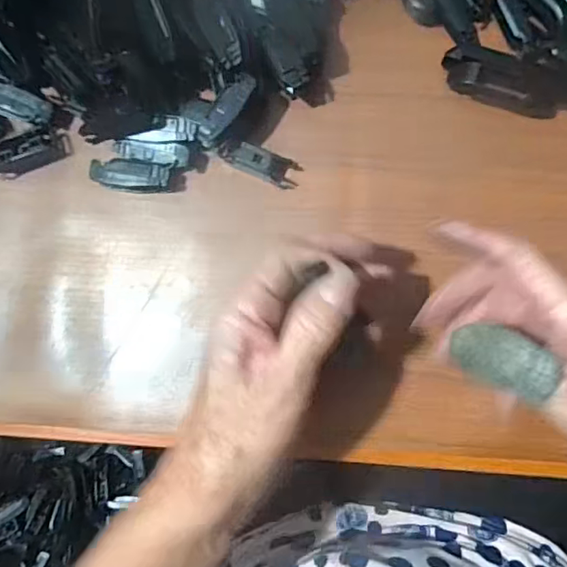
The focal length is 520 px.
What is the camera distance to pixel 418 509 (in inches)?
16.29

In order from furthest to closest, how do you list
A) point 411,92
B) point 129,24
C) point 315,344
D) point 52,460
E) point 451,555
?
point 52,460, point 451,555, point 411,92, point 129,24, point 315,344

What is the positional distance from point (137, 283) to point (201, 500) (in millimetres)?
160

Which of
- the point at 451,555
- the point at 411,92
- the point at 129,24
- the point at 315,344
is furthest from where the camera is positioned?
the point at 451,555

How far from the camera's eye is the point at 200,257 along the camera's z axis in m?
0.337

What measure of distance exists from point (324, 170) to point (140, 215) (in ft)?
0.404

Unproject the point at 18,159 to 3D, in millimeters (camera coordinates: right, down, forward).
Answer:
(-169, -80, 346)

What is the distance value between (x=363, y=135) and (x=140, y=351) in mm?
196

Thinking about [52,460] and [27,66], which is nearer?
[27,66]

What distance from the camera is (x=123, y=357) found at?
13.05 inches

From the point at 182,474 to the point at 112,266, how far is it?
163mm

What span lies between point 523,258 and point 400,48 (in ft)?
0.607

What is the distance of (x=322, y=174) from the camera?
334mm

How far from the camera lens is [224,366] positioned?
22.2cm

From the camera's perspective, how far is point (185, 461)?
224mm

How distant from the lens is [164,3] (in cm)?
29.5

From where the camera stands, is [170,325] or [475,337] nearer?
[475,337]

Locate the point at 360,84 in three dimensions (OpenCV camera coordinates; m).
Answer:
(0.051, -0.131, 0.336)

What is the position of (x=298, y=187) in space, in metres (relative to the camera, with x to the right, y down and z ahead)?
(0.010, -0.062, 0.333)

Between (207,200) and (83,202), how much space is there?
0.082 metres

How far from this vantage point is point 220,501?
219 mm

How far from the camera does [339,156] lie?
13.19 inches

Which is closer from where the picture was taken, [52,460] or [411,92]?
[411,92]
